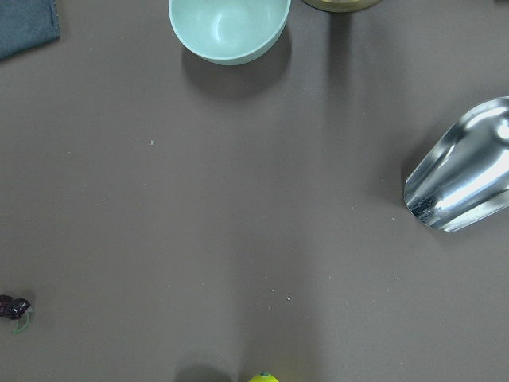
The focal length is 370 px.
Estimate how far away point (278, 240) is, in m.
0.417
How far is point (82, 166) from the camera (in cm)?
47.0
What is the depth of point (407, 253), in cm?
39.2
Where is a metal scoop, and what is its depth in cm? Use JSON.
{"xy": [460, 187], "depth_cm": 36.8}
